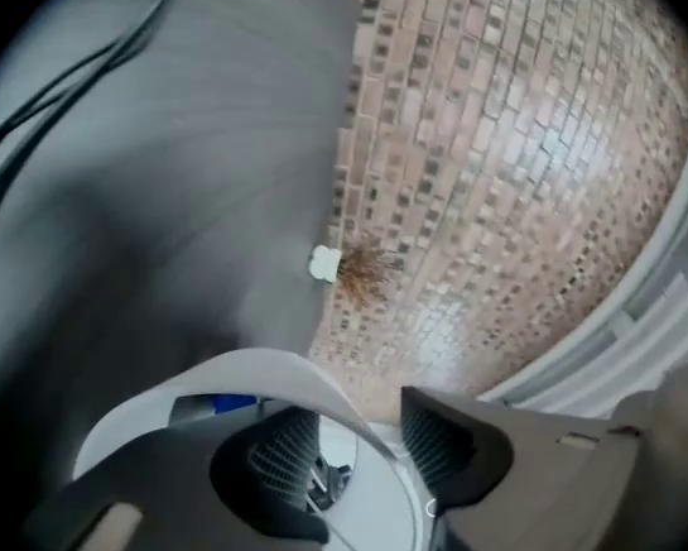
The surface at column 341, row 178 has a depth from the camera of 68.0 centimeters.
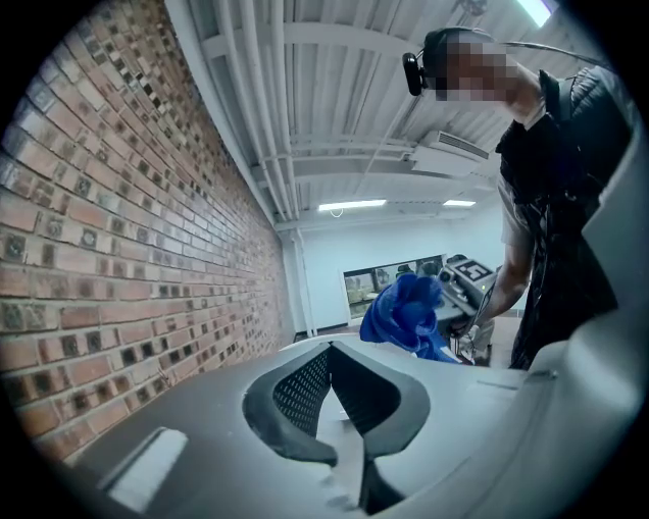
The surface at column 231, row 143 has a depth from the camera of 105.8 centimeters.
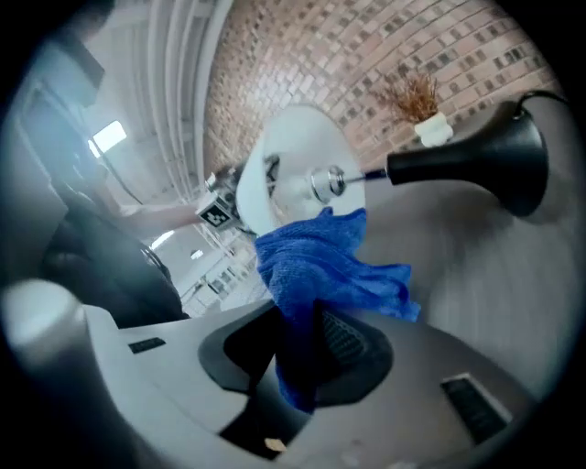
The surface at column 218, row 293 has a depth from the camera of 371.2 centimeters.
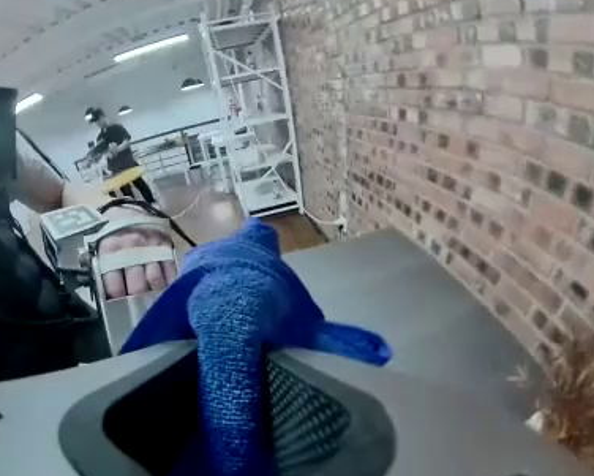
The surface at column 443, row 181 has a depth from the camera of 77.0 centimeters.
